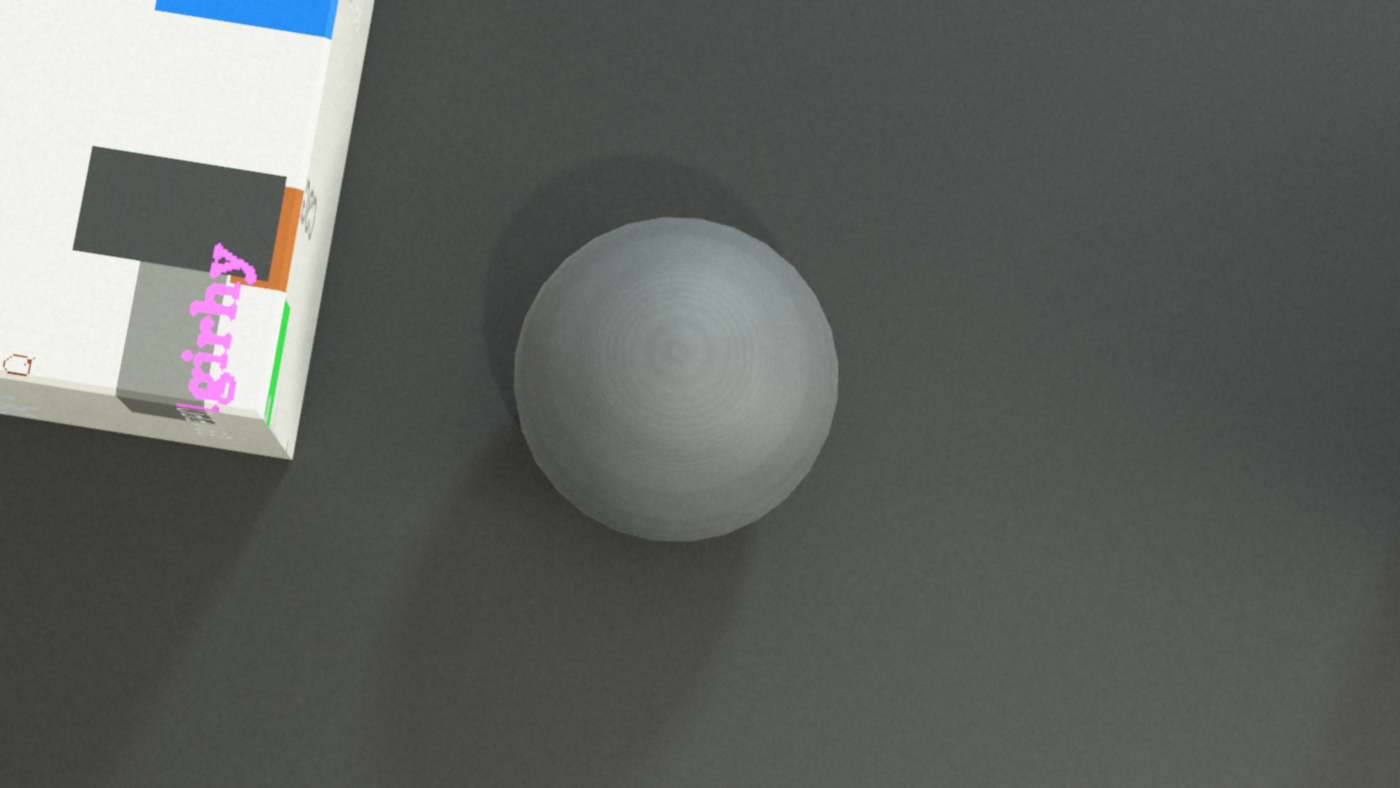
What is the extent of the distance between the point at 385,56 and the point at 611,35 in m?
0.030

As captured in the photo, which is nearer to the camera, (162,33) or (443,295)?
(162,33)

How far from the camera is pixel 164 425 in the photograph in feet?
1.238

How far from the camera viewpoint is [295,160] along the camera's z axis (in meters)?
0.362

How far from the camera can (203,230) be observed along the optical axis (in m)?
0.360

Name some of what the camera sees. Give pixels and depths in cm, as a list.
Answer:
- ball (675, 379): 35.6 cm

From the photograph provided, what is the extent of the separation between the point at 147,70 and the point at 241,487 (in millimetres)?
59

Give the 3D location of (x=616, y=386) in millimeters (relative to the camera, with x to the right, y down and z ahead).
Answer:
(-10, -1, 357)

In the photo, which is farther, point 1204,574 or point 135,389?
point 1204,574

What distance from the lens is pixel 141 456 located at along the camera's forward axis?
15.43 inches

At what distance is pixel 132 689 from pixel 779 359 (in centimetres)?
9.5

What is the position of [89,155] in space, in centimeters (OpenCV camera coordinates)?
(-7.2, -2.8, 36.1)

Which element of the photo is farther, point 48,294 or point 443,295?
point 443,295

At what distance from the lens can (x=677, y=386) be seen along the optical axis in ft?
1.167

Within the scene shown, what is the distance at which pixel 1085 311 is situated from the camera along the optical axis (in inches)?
15.71

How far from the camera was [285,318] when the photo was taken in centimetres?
36.3

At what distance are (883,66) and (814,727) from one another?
8.7 centimetres

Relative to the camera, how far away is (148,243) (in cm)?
35.9
